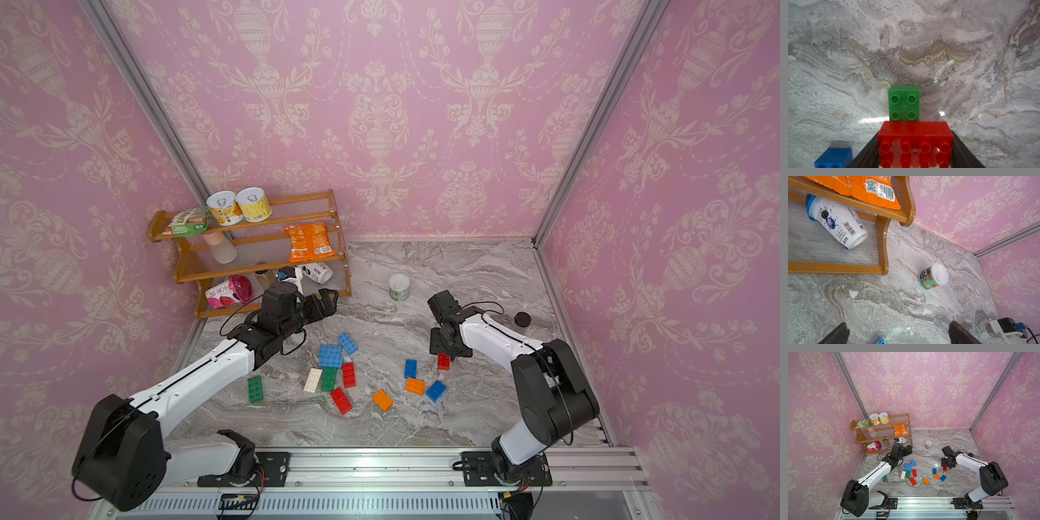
I need the distance from the fingertips to the tub near (933, 276).
Answer: 22.9 centimeters
Is the rack near (816, 267) located at the right of the gripper, in this picture? (yes/no)
Answer: no
how far is the rack near (816, 267) in front of gripper along the direction its pointing
Answer: 12.2 centimeters
